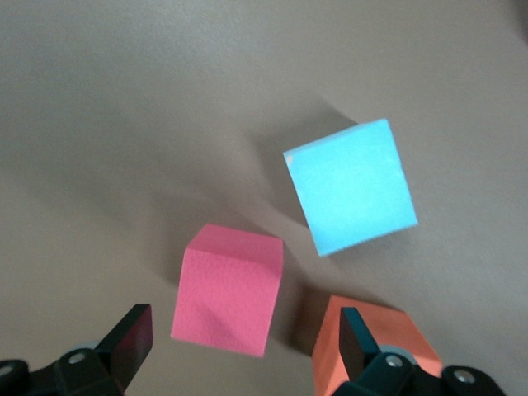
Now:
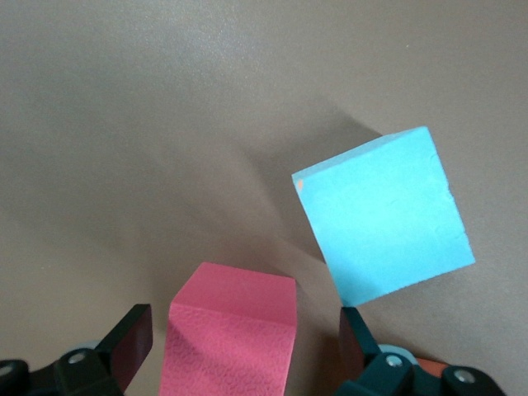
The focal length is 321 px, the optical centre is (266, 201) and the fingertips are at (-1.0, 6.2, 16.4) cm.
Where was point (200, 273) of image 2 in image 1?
[205, 231]
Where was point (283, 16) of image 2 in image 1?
[281, 21]
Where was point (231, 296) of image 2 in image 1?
[231, 246]
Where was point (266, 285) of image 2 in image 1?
[258, 241]
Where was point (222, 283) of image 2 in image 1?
[224, 239]
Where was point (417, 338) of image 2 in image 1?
[379, 290]
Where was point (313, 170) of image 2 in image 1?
[301, 149]
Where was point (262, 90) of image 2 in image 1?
[261, 82]
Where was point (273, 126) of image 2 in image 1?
[269, 112]
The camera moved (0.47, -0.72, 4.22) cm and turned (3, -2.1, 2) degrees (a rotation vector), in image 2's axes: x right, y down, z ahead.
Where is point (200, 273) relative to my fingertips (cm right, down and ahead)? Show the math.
Match in image 1: (205, 231)
Lens distortion: small
With the camera's turn undone = (205, 231) rotated by (-3, 2.1, -2) degrees = (218, 250)
Shift in y = 250 - 273 = -23 px
Pixels from centre = 250 - 201 = 49 px
Depth = (focal length * move down - pixels from centre * move ahead) / shift = (321 * (-0.72) - 49 * 4.22) / (-23) = (-231.12 - 206.78) / (-23) = -437.9 / (-23) = 19.0 cm
Right of the camera = (x - centre x) * depth / focal length = (200 - 266) * 19.0 / 321 = -3.9 cm
Down from the camera = (y - centre y) * depth / focal length = (273 - 201) * 19.0 / 321 = 4.3 cm
Offset = (right, down, depth) - fingertips = (-3.9, 4.3, 19.0) - (-1.0, 6.2, 16.4) = (-2.9, -1.9, 2.6) cm
Would closing now pinch that exact spot? no
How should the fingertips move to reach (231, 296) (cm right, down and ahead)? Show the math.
Match in image 1: (231, 246)
Lens distortion: small
With the camera's turn undone = (231, 246) rotated by (-3, 2.1, -2) degrees = (244, 264)
Shift in y = 264 - 296 = -32 px
Pixels from centre = 264 - 201 = 63 px
Depth = (focal length * move down - pixels from centre * move ahead) / shift = (321 * (-0.72) - 63 * 4.22) / (-32) = (-231.12 - 265.86) / (-32) = -496.98 / (-32) = 15.5 cm
Right of the camera = (x - centre x) * depth / focal length = (231 - 266) * 15.5 / 321 = -1.7 cm
Down from the camera = (y - centre y) * depth / focal length = (296 - 201) * 15.5 / 321 = 4.6 cm
Offset = (right, down, depth) - fingertips = (-1.7, 4.6, 15.5) - (-1.0, 6.2, 16.4) = (-0.7, -1.6, -0.9) cm
Would closing now pinch that exact spot? maybe
